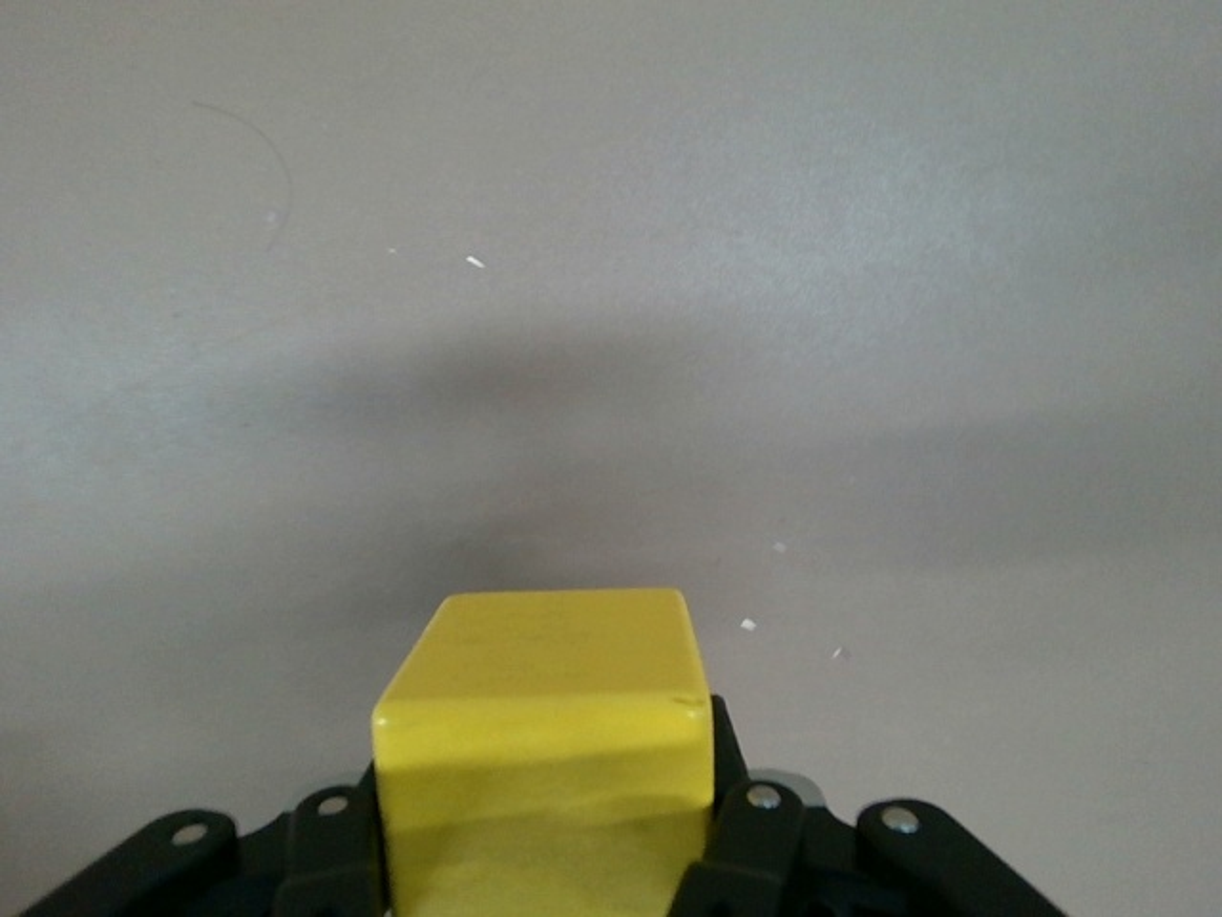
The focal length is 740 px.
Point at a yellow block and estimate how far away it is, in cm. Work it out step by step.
Position in the image: (545, 717)
Edge pixels: (375, 753), (711, 753)
Size in pixels = 711 - 375 = 336 px
Actual size: about 5.0 cm
Distance = focal length * actual size / size in pixels = 740 * 5.0 / 336 = 11.0 cm
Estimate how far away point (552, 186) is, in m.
0.260
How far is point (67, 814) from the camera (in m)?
0.325
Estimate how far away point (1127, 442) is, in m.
0.262
